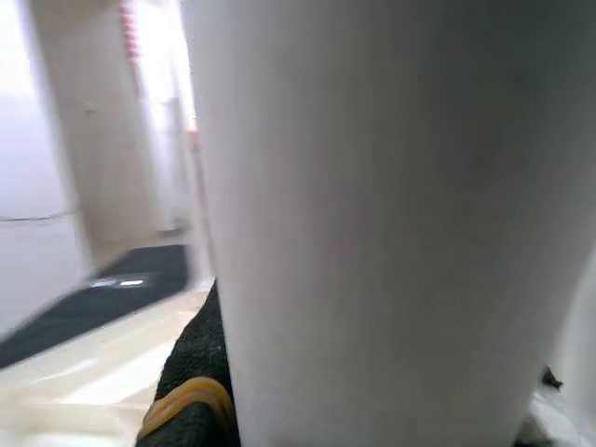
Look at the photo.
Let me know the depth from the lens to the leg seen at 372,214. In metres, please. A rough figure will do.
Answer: Somewhere near 0.05 metres.
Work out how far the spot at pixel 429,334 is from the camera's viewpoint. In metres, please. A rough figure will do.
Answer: Its depth is about 0.05 metres.
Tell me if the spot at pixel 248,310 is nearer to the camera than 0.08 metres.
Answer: Yes.
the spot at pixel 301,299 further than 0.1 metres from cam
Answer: No.
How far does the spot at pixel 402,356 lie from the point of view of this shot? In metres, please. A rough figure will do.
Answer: The camera is 0.05 metres from the spot at pixel 402,356.
